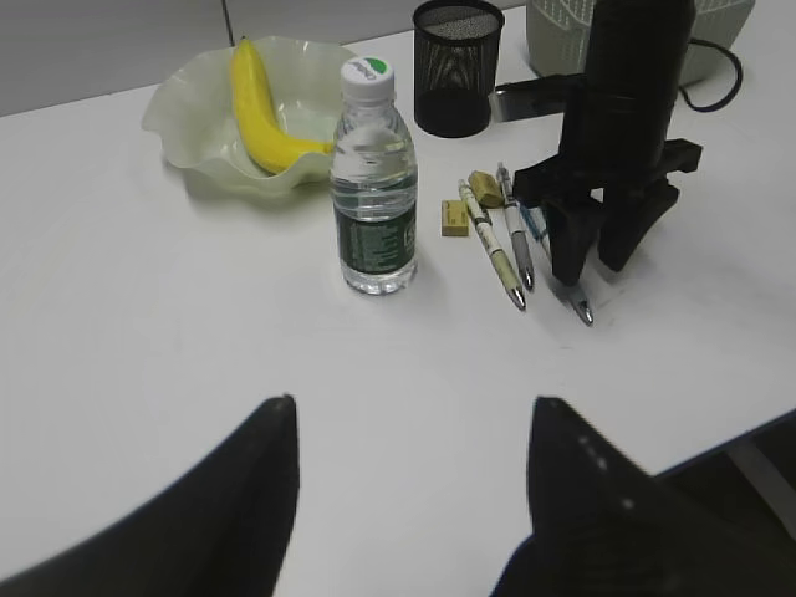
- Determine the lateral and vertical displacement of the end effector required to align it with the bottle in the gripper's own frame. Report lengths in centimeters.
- You'd go 1.9 cm to the left and 0.4 cm up.
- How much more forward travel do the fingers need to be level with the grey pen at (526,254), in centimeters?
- 34.7 cm more.
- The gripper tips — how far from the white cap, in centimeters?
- It measures 26.9 cm.
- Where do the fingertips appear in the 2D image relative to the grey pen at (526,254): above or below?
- In the 2D image, the fingertips are below the grey pen at (526,254).
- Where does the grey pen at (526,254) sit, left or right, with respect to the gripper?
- Right, as far as I can tell.
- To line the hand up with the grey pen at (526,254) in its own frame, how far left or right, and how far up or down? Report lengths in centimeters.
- The in-plane displacement from the gripper axis to the grey pen at (526,254) amounts to 9.4 cm to the right and 7.8 cm down.
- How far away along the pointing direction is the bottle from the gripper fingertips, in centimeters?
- 27.0 cm along the approach axis.
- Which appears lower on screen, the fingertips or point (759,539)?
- In the image, point (759,539) appears lower than the fingertips.
